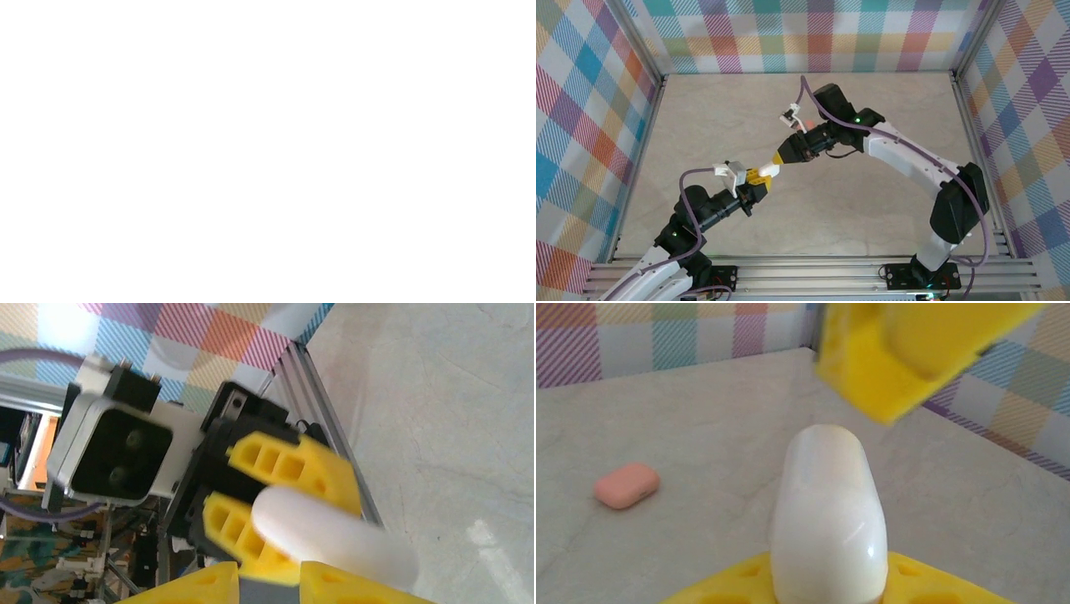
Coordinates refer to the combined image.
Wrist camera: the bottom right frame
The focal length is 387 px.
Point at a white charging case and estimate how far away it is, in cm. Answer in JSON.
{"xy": [829, 527], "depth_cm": 6.2}
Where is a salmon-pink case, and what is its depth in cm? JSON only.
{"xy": [627, 485], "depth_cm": 39.0}
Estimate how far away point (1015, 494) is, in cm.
57.0
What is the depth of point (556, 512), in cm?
36.5
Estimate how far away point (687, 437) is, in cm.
51.7
